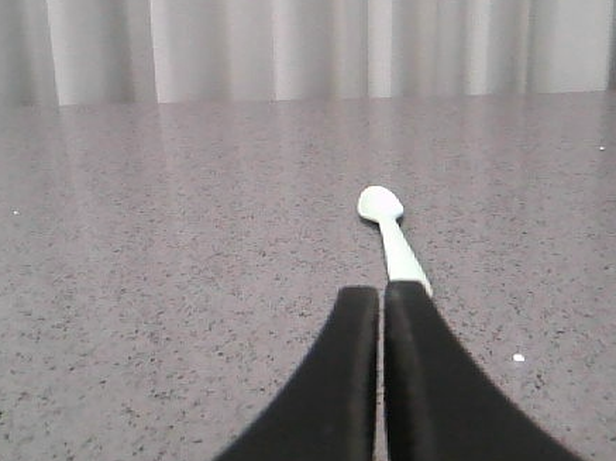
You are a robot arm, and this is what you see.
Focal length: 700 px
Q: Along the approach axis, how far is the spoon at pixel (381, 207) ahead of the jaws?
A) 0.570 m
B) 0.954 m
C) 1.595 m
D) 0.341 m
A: D)
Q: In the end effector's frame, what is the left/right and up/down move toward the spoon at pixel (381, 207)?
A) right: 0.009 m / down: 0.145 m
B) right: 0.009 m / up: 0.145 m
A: A)
